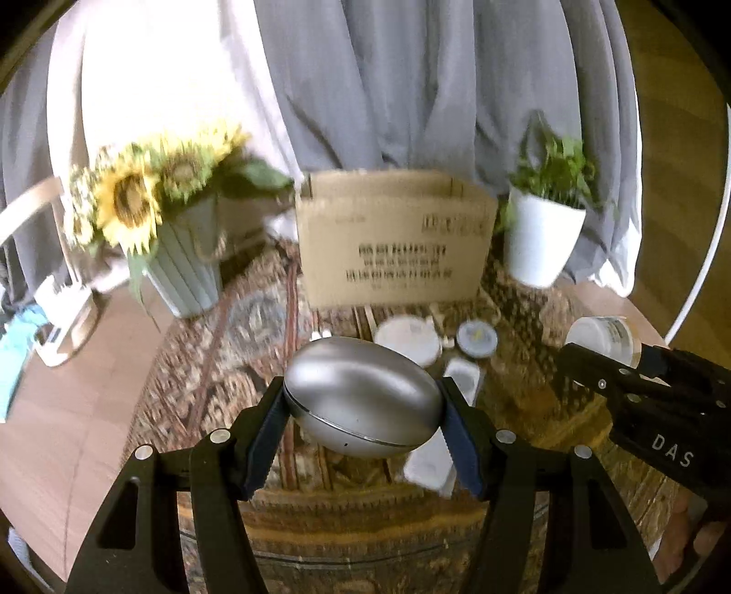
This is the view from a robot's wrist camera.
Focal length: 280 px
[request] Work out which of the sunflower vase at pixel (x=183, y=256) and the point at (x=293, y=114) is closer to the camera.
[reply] the sunflower vase at pixel (x=183, y=256)
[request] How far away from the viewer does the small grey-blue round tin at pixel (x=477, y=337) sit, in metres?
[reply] 0.305 metres
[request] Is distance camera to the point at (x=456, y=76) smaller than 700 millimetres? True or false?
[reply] true
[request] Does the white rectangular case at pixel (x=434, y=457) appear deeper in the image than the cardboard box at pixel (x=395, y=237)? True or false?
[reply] false
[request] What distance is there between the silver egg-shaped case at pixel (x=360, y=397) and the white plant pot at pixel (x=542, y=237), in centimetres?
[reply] 40.7 centimetres
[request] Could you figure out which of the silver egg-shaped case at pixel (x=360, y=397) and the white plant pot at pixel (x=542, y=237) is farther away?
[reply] the white plant pot
